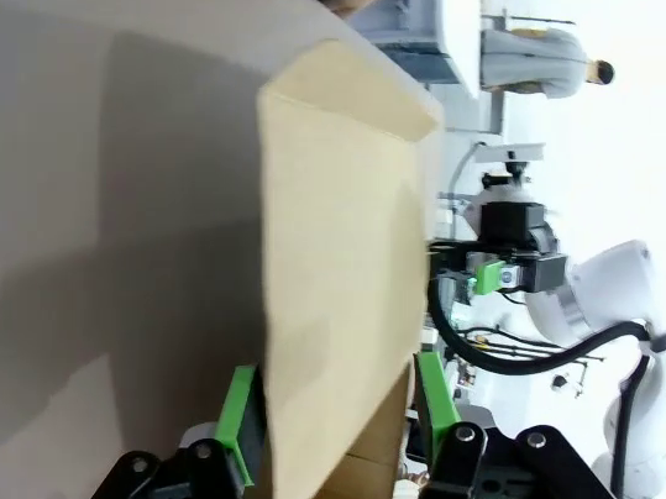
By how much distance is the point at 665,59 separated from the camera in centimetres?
285.6

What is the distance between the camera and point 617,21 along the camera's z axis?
9.834 feet

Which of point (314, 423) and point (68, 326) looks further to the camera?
point (314, 423)

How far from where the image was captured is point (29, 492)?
0.441 ft

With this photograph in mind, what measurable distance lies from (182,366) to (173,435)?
0.134 ft

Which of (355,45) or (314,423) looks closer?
(314,423)

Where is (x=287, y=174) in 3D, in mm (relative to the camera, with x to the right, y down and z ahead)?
(-14, -24, 139)

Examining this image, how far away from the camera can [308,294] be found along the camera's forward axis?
16.3 centimetres

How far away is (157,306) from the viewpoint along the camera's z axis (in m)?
0.205

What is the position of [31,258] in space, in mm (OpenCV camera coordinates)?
(-110, 3, 138)

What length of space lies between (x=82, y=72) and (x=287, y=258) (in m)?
0.108

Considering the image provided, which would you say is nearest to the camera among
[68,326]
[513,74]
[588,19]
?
[68,326]

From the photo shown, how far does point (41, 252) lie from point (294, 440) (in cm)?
11.9

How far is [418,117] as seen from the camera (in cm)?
27.7

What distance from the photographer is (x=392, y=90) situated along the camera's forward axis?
0.678 ft

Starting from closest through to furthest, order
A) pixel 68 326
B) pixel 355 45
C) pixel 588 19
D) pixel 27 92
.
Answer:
pixel 27 92
pixel 68 326
pixel 355 45
pixel 588 19

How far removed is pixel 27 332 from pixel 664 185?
13.558ft

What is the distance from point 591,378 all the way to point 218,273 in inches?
119.66

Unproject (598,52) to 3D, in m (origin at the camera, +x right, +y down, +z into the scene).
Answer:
(2.285, -1.710, 3.134)

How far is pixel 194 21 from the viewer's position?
194 mm

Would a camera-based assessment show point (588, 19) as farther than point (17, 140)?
Yes

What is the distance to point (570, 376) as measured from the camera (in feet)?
8.576

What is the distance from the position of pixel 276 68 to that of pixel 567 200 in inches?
148.49
